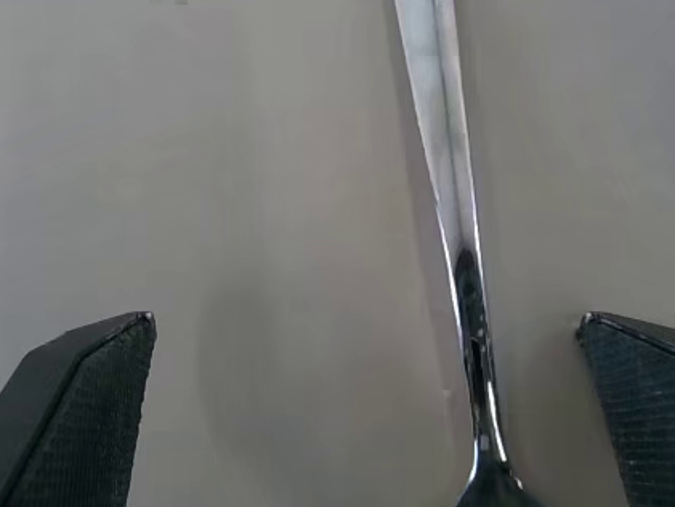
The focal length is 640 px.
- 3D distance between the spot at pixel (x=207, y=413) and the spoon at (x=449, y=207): 55 mm
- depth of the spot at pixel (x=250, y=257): 116 mm
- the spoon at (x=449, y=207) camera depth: 111 mm
